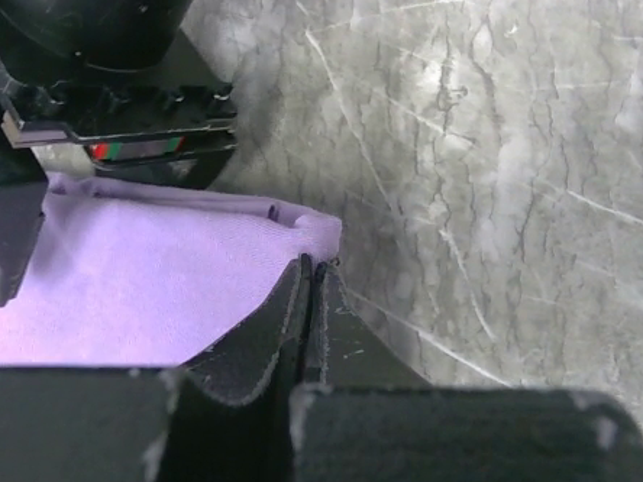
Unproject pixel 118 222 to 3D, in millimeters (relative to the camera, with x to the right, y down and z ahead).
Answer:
(-78, -7, 220)

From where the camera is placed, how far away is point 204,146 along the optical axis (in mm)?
207

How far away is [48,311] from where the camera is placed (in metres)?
0.239

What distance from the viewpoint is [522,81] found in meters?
0.221

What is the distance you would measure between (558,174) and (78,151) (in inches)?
8.36

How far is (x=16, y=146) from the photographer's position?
159 mm

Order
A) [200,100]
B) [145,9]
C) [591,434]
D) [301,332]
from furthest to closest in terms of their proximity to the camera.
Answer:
[200,100] > [145,9] > [301,332] > [591,434]

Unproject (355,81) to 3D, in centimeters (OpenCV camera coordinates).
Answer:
(1.5, -6.8, 23.8)

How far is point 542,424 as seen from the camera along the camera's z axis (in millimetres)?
32

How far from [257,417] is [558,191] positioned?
0.194m

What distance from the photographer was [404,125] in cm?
23.1

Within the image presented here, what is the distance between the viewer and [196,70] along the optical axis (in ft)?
0.656

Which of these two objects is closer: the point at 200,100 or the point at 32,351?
the point at 200,100

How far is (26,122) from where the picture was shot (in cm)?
15.3

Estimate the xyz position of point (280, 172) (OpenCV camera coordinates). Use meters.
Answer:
(-0.017, -0.029, 0.242)

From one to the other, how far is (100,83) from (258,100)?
8.9 centimetres

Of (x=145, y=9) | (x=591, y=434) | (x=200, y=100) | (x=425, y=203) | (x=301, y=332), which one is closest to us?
(x=591, y=434)

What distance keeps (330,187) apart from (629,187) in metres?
0.115

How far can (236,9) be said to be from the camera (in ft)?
0.838

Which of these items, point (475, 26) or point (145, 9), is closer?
point (145, 9)

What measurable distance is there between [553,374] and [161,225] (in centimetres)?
15.5

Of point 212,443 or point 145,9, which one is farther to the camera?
point 145,9

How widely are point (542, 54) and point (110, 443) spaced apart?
0.230 meters
